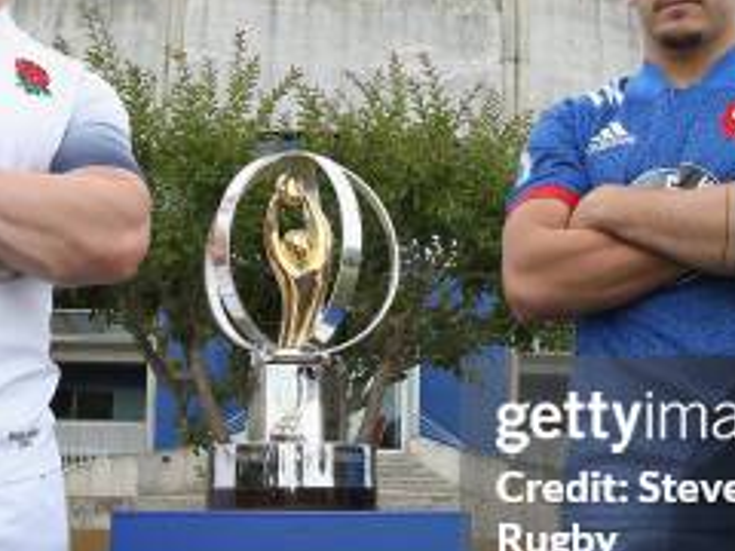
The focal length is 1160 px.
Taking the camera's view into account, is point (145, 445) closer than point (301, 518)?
No

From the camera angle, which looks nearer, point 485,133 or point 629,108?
point 629,108

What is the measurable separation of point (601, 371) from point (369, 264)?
11483 mm

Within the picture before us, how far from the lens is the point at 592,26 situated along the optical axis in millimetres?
25641

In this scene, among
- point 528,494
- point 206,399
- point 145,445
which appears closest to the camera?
point 528,494

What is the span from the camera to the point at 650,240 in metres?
2.13

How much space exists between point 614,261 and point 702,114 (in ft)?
1.26

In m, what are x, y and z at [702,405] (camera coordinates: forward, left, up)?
(2.15, -0.61, -0.24)

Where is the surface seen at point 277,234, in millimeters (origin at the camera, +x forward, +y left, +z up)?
(2855, 225, 101)

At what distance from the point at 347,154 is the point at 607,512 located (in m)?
12.4

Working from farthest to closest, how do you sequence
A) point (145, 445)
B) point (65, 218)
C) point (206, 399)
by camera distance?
point (145, 445), point (206, 399), point (65, 218)

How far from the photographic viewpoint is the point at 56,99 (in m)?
2.35

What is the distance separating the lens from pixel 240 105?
14.7 metres

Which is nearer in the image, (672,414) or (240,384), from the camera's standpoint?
(672,414)

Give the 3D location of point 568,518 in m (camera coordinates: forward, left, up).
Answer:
(2.22, -0.38, -0.46)

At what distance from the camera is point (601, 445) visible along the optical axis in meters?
2.20

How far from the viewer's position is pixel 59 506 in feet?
7.17

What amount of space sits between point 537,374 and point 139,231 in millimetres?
1043

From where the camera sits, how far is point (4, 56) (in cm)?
232

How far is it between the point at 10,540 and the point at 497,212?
1250 cm

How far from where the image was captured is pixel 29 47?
7.88 ft

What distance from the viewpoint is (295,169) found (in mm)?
2943

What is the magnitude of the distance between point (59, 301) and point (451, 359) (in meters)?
7.39
